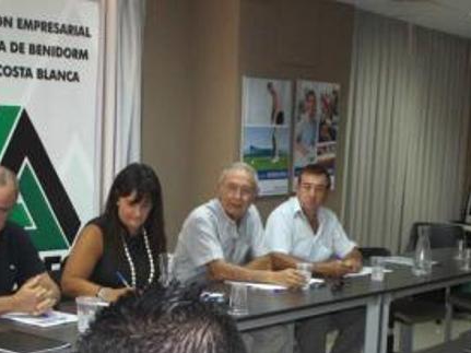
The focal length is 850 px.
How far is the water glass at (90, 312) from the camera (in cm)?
306.4
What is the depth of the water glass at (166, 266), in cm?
353.9
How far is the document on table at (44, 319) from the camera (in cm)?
322.1
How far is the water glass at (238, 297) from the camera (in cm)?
357.8
